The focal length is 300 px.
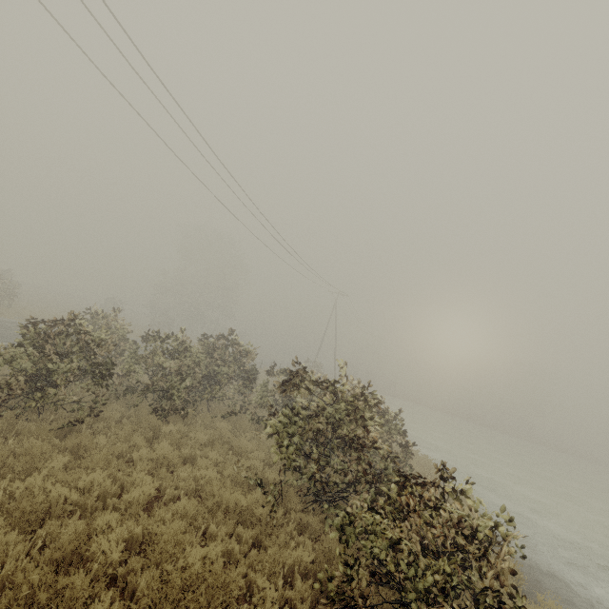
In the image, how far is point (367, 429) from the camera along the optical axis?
663cm

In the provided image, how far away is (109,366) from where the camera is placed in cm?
872

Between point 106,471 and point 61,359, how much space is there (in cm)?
400

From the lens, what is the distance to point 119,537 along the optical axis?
5.06 meters

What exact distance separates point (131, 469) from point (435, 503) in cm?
670

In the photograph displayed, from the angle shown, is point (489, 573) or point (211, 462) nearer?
point (489, 573)

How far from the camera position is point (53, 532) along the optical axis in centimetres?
470

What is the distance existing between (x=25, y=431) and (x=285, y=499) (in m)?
6.19

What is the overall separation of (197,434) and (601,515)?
82.0 feet

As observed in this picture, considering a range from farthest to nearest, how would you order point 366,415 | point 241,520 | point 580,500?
point 580,500
point 366,415
point 241,520

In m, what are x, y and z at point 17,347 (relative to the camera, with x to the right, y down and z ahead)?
(-6.99, 1.05, 7.42)

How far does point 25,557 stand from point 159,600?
6.72 ft

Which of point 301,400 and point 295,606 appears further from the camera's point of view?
point 301,400

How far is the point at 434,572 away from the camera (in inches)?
163

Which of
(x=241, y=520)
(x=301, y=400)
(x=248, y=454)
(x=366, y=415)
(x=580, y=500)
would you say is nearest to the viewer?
(x=241, y=520)

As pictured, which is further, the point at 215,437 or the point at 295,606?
the point at 215,437

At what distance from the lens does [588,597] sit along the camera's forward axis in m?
8.27

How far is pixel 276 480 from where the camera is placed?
27.7ft

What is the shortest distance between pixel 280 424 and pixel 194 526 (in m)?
2.54

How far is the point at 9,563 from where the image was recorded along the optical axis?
3.91 m

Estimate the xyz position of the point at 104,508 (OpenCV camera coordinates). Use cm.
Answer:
(-396, 403, 602)

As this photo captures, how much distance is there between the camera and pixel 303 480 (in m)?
8.72

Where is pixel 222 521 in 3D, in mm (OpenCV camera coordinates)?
(-1705, 4505, 6309)
